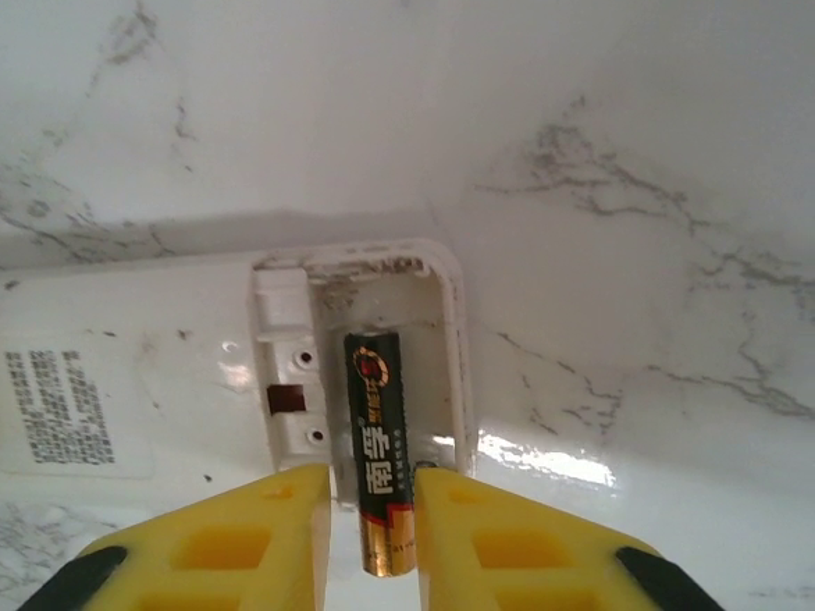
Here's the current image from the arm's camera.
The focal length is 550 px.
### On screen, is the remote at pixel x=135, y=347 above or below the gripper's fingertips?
Above

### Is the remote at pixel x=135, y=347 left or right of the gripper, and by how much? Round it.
5 cm left

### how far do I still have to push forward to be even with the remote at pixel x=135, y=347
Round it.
Approx. 2 cm

